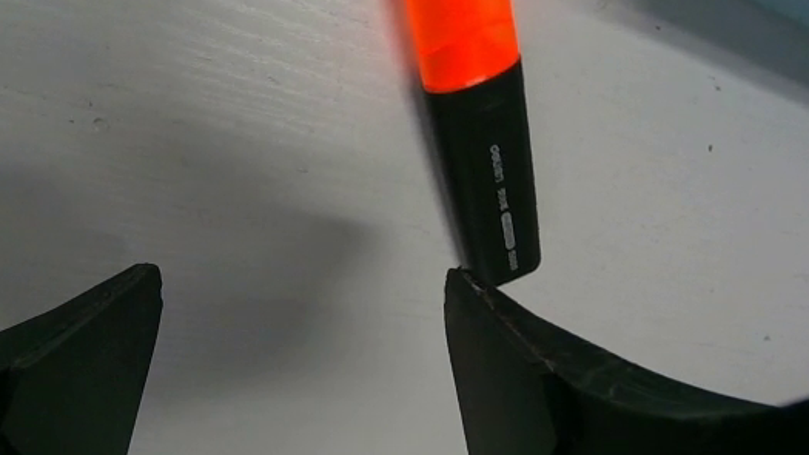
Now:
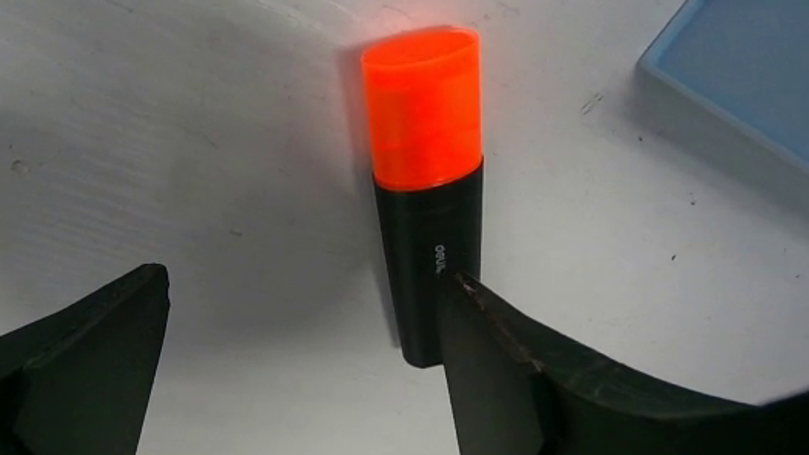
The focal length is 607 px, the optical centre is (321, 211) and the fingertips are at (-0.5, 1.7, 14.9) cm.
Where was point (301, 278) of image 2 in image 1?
[366, 209]
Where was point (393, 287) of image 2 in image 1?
[454, 199]
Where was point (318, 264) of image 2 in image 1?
[380, 192]
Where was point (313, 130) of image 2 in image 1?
[362, 55]
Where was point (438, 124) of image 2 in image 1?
[475, 18]
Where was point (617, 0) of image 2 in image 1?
out of view
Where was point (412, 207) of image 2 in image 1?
[462, 106]
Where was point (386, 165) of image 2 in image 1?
[432, 69]
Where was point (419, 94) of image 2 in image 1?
out of view
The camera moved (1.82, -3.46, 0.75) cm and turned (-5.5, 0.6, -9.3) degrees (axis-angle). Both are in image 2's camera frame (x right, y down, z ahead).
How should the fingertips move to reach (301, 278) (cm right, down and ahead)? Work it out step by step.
Same point in image 1: (366, 209)
Lens distortion: small
Corrected for the turn = (366, 209) rotated by (5.5, -0.6, 9.3) degrees = (364, 158)
Disparity in y = 158 - 278 = -120 px
Pixels from centre = 158 - 211 = -53 px
Depth = (focal length * move down - pixels from centre * move ahead) / disparity = (607 * (-3.46) - (-53) * 0.75) / (-120) = (-2100.22 - (-39.75)) / (-120) = -2060.47 / (-120) = 17.2 cm
Right of the camera = (x - centre x) * depth / focal length = (301 - 321) * 17.2 / 607 = -0.6 cm
Down from the camera = (y - centre y) * depth / focal length = (278 - 211) * 17.2 / 607 = 1.9 cm
Offset = (right, down, depth) - fingertips = (-0.6, 1.9, 17.2) - (-0.5, 1.7, 14.9) = (-0.1, 0.2, 2.3) cm
If I closed now, would that point be between the fingertips? no
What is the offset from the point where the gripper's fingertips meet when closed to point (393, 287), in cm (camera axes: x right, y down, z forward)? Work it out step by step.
Same point in image 1: (454, 199)
Lens distortion: small
Corrected for the turn = (454, 199) rotated by (5.5, -0.6, 9.3) degrees = (453, 162)
Disparity in y = 162 - 287 = -125 px
Pixels from centre = 162 - 211 = -49 px
Depth = (focal length * move down - pixels from centre * move ahead) / disparity = (607 * (-3.46) - (-49) * 0.75) / (-125) = (-2100.22 - (-36.75)) / (-125) = -2063.47 / (-125) = 16.5 cm
Right of the camera = (x - centre x) * depth / focal length = (393 - 321) * 16.5 / 607 = 2.0 cm
Down from the camera = (y - centre y) * depth / focal length = (287 - 211) * 16.5 / 607 = 2.1 cm
Offset = (right, down, depth) - fingertips = (2.0, 2.1, 16.5) - (-0.5, 1.7, 14.9) = (2.5, 0.4, 1.6) cm
If I closed now, would that point be between the fingertips? maybe
